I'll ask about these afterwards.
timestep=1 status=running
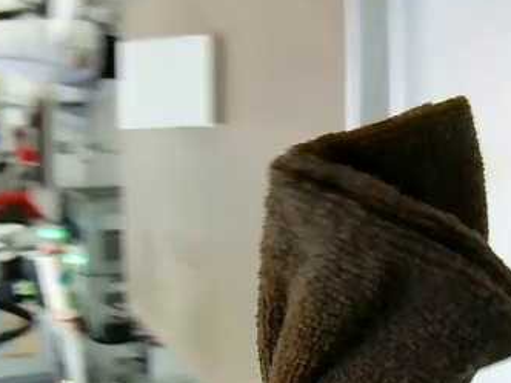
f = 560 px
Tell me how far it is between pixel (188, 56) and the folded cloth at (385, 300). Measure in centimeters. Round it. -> About 54 centimetres.
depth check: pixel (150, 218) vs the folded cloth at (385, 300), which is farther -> Pixel (150, 218).
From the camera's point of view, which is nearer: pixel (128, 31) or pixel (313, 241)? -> Pixel (313, 241).
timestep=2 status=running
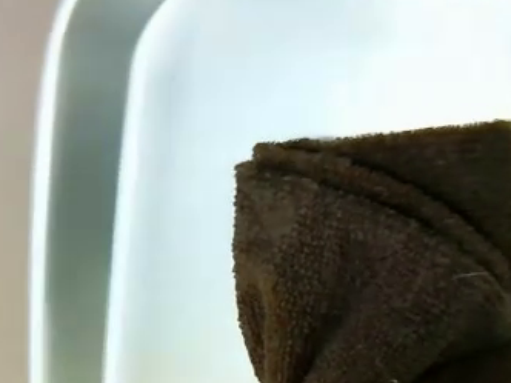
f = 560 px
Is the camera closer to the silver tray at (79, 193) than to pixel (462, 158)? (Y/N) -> N.
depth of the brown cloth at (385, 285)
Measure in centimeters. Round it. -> About 11 centimetres.
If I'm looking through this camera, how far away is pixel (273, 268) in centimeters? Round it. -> About 12 centimetres.
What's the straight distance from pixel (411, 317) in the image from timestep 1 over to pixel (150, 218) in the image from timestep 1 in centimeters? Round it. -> About 81 centimetres.
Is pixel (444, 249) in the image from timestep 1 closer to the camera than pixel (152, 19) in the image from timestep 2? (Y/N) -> Y.
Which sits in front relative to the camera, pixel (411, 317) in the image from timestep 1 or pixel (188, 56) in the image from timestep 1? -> Pixel (411, 317) in the image from timestep 1.
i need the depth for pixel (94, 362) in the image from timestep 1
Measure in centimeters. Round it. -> About 234 centimetres.
